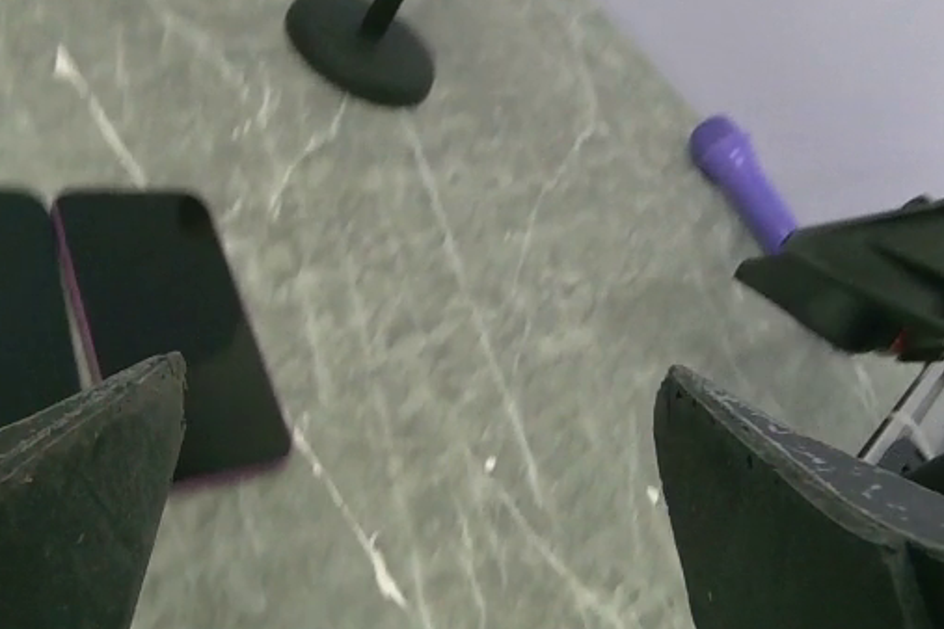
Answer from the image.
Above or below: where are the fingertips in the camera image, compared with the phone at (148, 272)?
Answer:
below
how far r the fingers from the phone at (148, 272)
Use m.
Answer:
0.237 meters
